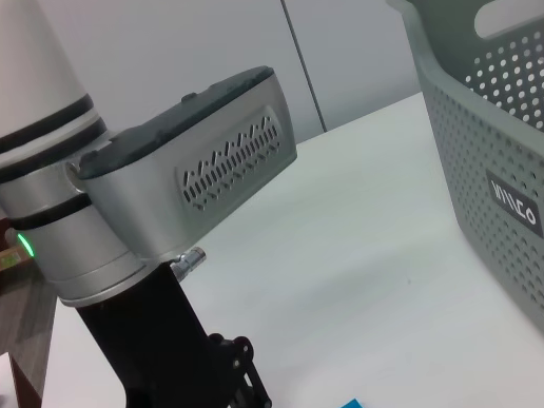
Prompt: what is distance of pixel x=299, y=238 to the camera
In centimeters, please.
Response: Maybe 58.2 cm.

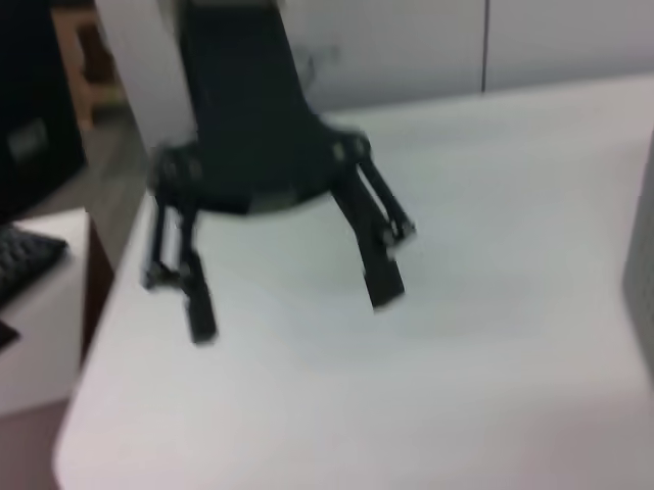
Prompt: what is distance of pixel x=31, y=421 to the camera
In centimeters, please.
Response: Maybe 65.8 cm.

